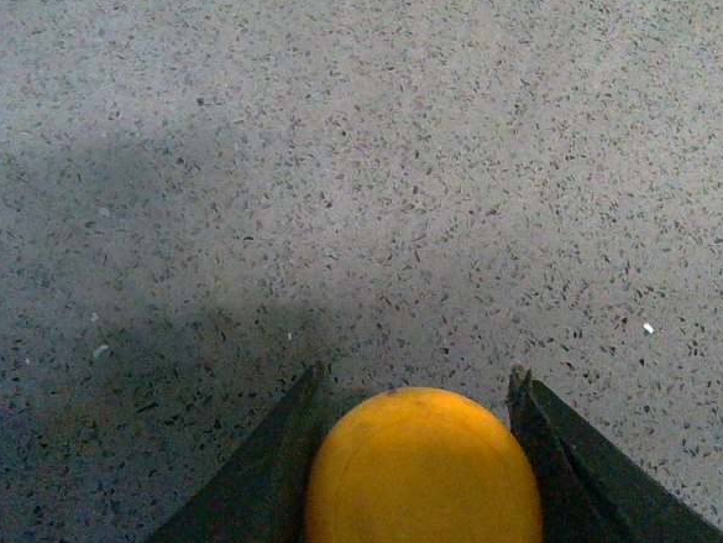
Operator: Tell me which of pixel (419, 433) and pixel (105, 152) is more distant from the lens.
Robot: Pixel (105, 152).
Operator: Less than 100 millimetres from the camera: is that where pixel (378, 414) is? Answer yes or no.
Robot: Yes.
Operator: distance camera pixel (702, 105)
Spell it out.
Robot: Two hundred six millimetres.
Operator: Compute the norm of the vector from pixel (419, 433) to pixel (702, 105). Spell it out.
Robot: Two hundred ten millimetres.
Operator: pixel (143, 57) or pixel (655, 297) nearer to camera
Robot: Pixel (655, 297).
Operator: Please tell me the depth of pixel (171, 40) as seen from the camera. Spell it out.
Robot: Two hundred one millimetres.
